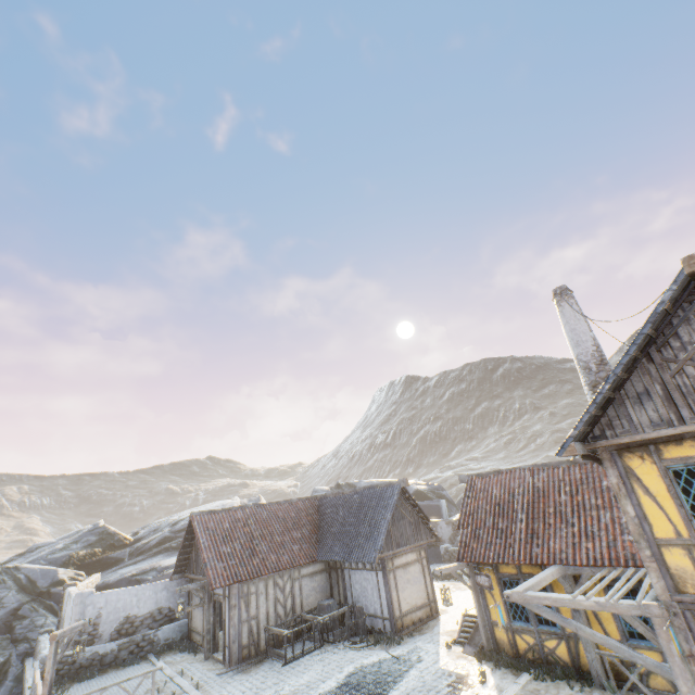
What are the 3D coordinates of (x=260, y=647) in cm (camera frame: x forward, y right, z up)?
(1487, -374, -1285)

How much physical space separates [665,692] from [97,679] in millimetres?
20591

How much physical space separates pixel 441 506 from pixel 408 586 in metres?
17.5

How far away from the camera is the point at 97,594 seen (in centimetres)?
1722

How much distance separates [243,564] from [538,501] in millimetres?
13001

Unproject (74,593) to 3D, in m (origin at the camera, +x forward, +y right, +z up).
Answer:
(18.84, -14.81, -13.34)

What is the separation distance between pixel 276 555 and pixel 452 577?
12.4 m

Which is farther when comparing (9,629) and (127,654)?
(9,629)

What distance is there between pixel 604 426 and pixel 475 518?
783 cm

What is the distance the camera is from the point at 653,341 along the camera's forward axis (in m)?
7.34

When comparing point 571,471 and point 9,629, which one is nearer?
point 571,471

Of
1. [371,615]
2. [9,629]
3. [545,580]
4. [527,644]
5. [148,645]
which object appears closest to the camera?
[545,580]

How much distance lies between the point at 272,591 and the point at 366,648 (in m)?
4.78

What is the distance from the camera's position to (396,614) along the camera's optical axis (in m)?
15.0

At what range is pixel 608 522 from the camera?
10.5 metres

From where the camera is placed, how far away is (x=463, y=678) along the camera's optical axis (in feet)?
35.8

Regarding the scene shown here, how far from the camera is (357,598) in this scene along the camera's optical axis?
54.2 ft

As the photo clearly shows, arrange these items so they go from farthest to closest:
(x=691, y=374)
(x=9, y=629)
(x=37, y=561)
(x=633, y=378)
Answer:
(x=37, y=561)
(x=9, y=629)
(x=633, y=378)
(x=691, y=374)

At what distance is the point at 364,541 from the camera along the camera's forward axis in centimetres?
1634

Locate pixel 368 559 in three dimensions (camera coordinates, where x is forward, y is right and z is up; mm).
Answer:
(15266, 930, -9326)

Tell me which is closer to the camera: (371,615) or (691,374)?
(691,374)

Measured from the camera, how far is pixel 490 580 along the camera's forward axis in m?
11.7

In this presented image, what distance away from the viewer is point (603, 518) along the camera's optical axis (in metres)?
10.7
